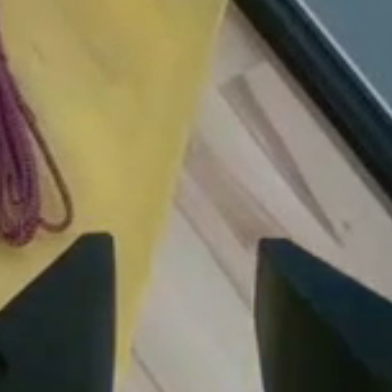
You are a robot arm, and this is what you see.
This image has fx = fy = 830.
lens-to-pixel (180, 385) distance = 37 centimetres
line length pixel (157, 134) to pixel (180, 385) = 12 centimetres
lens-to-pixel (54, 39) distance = 42 centimetres
